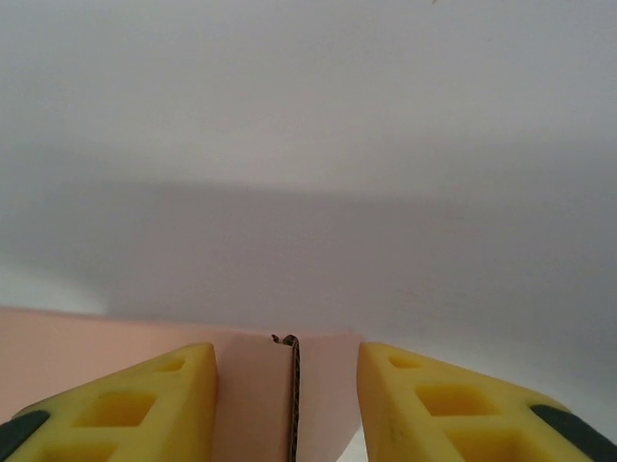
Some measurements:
What planar move lines the claw up with the paper box located at <255, 404>, no forward motion, in cm? Digits only. Count right and up as positive.
=> (-0.7, -0.5)
